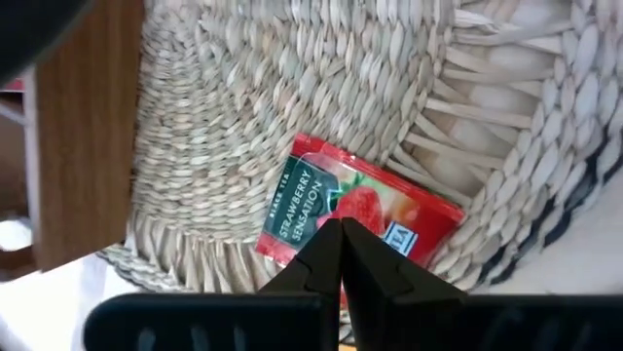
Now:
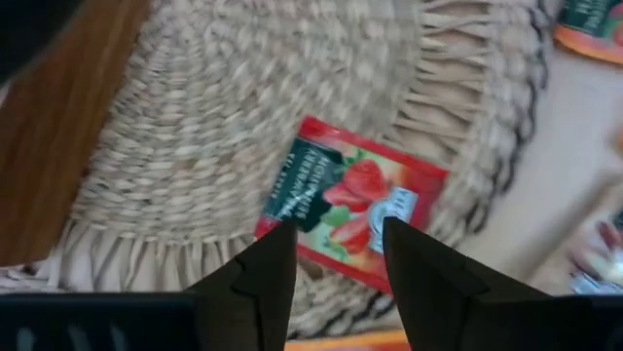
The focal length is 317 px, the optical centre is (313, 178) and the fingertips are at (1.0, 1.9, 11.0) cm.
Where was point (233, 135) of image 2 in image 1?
[235, 147]
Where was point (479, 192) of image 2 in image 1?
[507, 239]
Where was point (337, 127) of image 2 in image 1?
[335, 144]
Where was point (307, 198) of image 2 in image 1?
[300, 223]
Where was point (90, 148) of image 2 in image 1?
[131, 153]
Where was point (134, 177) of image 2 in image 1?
[167, 181]
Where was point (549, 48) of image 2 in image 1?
out of view
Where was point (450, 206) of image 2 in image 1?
[462, 250]
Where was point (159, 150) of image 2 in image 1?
[179, 159]
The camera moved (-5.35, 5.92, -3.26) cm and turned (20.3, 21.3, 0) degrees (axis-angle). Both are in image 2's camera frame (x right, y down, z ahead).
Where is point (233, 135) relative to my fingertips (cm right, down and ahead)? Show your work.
Same point in image 1: (235, 147)
Lens distortion: small
Corrected for the turn = (235, 147) rotated by (-20.3, -21.3, 0) degrees = (83, 268)
Shift in x = 83 - 233 = -150 px
Pixels from centre = 83 - 313 = -230 px
Depth = (focal length * move right - pixels from centre * move ahead) / shift = (317 * (-5.35) - (-230) * (-3.26)) / (-150) = (-1695.95 - 749.8) / (-150) = -2445.75 / (-150) = 16.3 cm
Right of the camera = (x - centre x) * depth / focal length = (233 - 313) * 16.3 / 317 = -4.1 cm
Down from the camera = (y - centre y) * depth / focal length = (135 - 178) * 16.3 / 317 = -2.2 cm
From the fingertips = (right, down, depth) - fingertips = (-4.1, -2.2, 16.3) - (1.0, 1.9, 11.0) = (-5.1, -4.1, 5.3) cm
Between the fingers? no
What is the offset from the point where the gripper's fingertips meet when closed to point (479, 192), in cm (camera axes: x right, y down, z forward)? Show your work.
Same point in image 1: (507, 239)
Lens distortion: small
Corrected for the turn = (507, 239) rotated by (-20.3, -21.3, 0) degrees = (383, 351)
Shift in y = 351 - 192 = 159 px
Pixels from centre = 351 - 178 = 173 px
Depth = (focal length * move down - pixels from centre * move ahead) / shift = (317 * 5.92 - 173 * (-3.26)) / 159 = (1876.64 - (-563.98)) / 159 = 2440.62 / 159 = 15.3 cm
Right of the camera = (x - centre x) * depth / focal length = (479 - 313) * 15.3 / 317 = 8.0 cm
Down from the camera = (y - centre y) * depth / focal length = (192 - 178) * 15.3 / 317 = 0.7 cm
From the fingertips = (right, down, depth) - fingertips = (8.0, 0.7, 15.3) - (1.0, 1.9, 11.0) = (7.0, -1.2, 4.3) cm
Between the fingers? no
